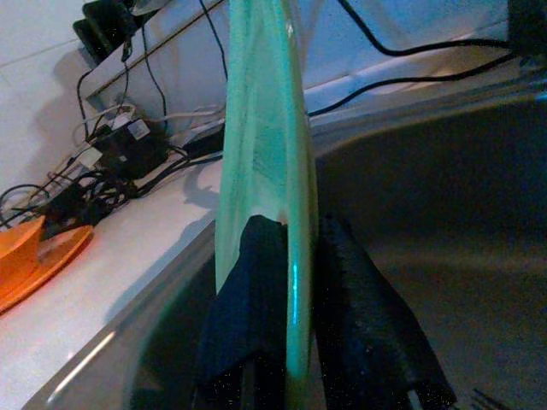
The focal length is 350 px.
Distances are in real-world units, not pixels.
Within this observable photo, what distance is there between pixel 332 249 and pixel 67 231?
2.160ft

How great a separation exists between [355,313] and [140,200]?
592 millimetres

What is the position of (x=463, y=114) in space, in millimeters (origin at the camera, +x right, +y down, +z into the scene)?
(180, -81, 322)

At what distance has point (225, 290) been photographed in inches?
2.68

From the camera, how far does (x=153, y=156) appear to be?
76.1cm

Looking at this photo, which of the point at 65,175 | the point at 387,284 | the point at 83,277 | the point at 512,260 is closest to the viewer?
the point at 387,284

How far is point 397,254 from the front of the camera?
0.429 meters

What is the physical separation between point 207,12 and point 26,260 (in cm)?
45.5

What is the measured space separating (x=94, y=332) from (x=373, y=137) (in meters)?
0.336

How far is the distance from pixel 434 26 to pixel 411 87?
68 mm

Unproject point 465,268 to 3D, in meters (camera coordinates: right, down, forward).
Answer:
(0.217, 0.079, 0.385)

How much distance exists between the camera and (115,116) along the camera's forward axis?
776 millimetres

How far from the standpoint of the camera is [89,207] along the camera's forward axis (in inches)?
24.75

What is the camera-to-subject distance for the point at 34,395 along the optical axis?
0.819 feet

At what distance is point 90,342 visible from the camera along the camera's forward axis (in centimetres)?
27.2

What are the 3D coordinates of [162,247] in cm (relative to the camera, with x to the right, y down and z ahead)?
(-12.6, 5.5, 38.8)

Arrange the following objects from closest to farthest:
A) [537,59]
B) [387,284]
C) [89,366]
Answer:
[387,284] < [89,366] < [537,59]

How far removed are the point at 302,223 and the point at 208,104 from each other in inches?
24.56

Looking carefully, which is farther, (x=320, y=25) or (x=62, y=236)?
(x=62, y=236)

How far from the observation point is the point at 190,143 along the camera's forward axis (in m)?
0.648

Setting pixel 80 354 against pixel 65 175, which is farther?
pixel 65 175

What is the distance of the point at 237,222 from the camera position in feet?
0.572

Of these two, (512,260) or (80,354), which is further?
(512,260)
